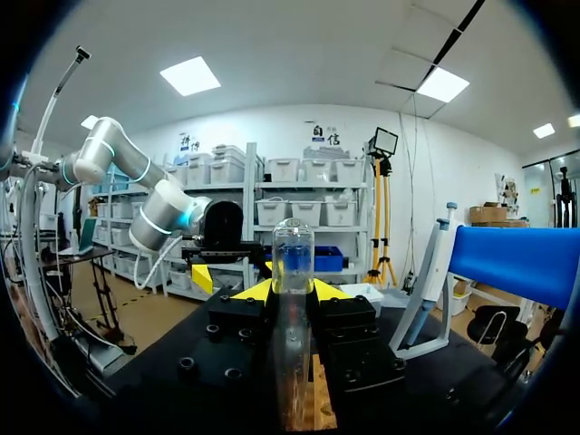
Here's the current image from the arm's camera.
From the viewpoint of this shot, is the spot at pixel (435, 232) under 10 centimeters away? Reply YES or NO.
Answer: NO
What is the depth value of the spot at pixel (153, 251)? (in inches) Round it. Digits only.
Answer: 14
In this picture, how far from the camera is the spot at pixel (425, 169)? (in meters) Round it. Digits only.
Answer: 2.25
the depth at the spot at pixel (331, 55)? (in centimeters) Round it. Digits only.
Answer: 143
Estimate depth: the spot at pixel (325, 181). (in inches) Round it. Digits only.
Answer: 70
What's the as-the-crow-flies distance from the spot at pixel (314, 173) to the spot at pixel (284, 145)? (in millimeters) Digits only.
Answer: 798
